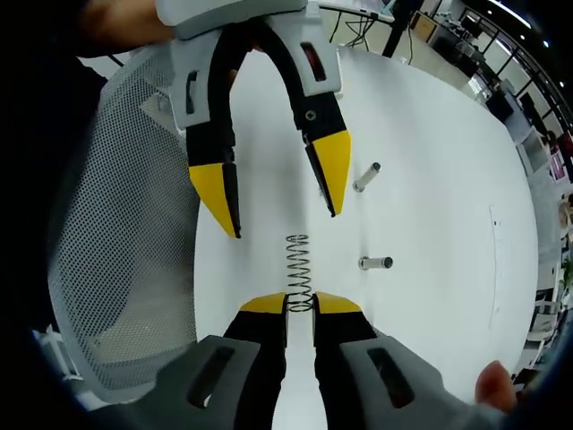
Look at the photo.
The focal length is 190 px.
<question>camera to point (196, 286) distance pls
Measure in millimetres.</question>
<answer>198 mm</answer>
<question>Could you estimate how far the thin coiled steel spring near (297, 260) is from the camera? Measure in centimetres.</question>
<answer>21.2 cm</answer>
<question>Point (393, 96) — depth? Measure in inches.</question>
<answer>12.1 in</answer>
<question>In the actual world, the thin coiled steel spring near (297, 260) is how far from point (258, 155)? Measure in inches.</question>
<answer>5.7 in</answer>
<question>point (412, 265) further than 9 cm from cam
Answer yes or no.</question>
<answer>yes</answer>
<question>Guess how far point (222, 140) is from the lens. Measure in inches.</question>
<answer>3.4 in</answer>
